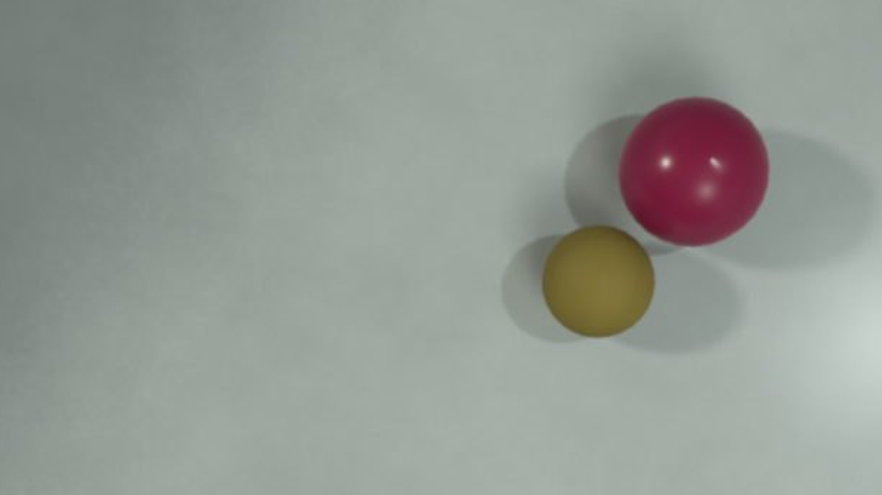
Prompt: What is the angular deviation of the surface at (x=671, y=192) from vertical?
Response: 53 degrees.

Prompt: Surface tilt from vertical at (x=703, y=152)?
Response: 84 degrees.

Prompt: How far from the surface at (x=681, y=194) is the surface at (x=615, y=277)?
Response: 3.8 cm.

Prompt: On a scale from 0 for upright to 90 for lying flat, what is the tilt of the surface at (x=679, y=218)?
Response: 37 degrees.

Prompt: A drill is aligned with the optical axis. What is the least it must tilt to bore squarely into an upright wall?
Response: 82 degrees.

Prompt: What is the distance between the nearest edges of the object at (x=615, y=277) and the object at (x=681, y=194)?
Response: 0.5 cm.

